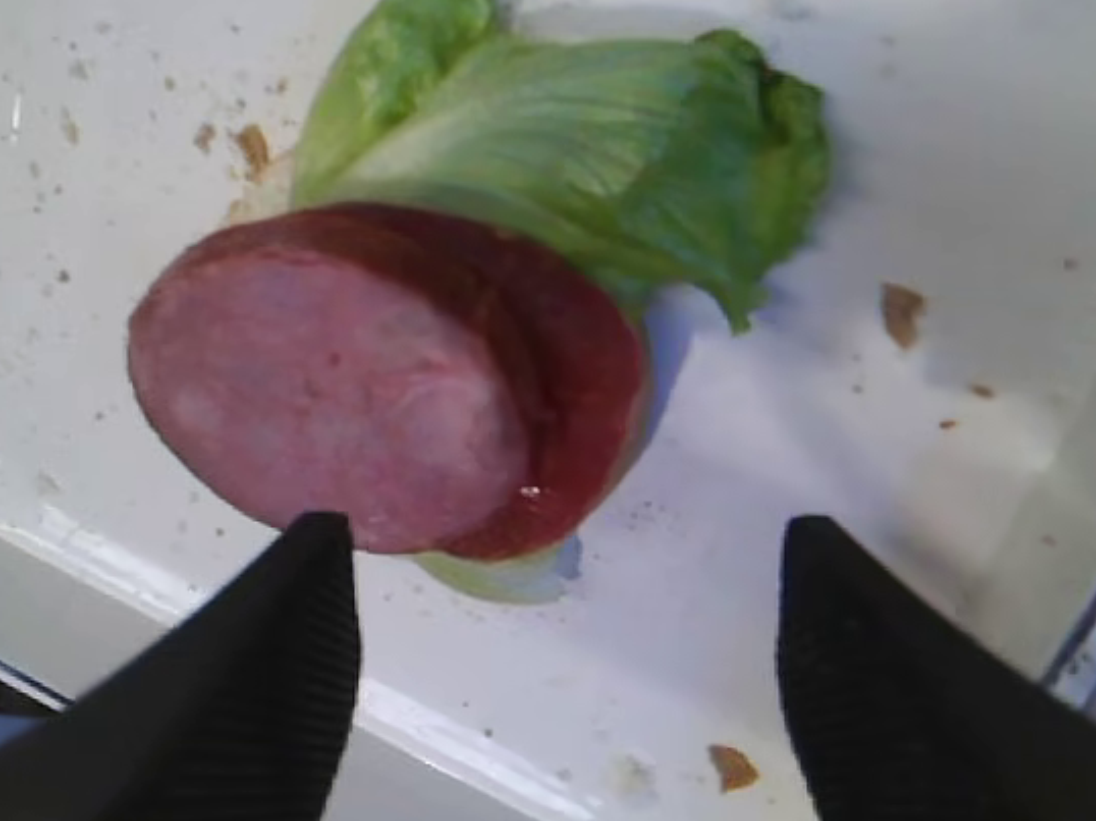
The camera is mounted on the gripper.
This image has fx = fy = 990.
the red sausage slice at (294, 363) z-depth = 0.147m.
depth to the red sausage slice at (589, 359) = 0.164m.
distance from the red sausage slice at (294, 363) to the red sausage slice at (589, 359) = 0.047m.
